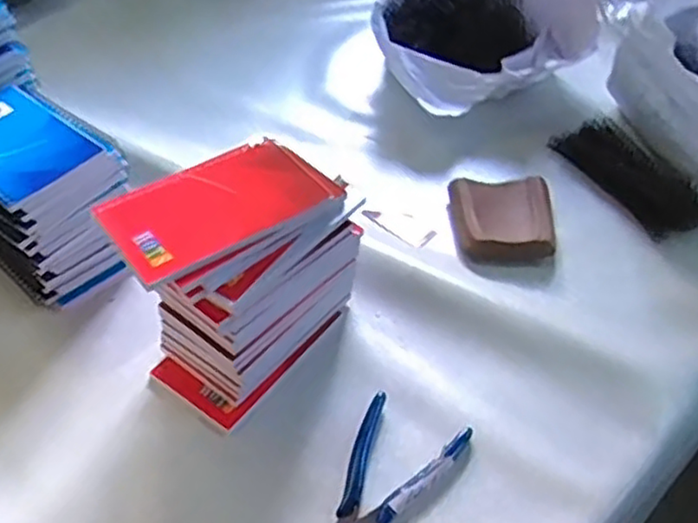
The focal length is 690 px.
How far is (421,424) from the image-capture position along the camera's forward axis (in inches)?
18.96

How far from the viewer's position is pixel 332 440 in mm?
476

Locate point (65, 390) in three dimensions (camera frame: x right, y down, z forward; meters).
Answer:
(-0.209, 0.095, 0.507)

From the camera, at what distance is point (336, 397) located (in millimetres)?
504

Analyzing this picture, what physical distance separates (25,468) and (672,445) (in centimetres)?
44.1

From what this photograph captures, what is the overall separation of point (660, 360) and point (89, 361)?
43.2 centimetres

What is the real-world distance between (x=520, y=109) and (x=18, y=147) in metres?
0.502

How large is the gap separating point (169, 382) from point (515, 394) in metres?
0.251

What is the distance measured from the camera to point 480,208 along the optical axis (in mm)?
617

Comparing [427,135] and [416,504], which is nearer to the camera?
[416,504]

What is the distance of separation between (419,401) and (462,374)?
4.0 cm

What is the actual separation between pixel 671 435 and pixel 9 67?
592mm

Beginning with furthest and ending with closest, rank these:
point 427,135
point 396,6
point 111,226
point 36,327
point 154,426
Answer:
point 396,6 → point 427,135 → point 36,327 → point 154,426 → point 111,226

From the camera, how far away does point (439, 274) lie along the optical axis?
572 millimetres

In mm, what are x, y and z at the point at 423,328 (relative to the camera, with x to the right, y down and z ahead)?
(58, 52, 536)

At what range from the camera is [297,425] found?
487 mm

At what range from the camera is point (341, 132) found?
28.55 inches

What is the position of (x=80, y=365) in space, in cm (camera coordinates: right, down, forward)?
(-20.3, 7.9, 52.1)

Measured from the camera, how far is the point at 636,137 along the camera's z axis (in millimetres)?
688

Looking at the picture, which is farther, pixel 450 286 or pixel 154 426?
pixel 450 286

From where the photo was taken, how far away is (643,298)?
558 mm

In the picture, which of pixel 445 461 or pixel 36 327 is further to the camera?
pixel 36 327

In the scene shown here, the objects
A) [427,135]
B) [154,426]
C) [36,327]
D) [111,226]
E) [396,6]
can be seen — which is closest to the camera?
[111,226]
